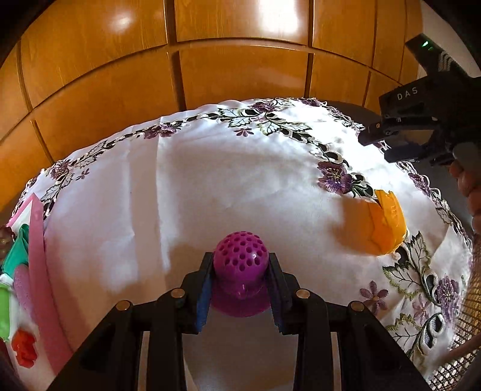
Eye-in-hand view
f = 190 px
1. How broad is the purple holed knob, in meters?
0.027 m.
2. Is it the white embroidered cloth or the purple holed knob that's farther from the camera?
The white embroidered cloth.
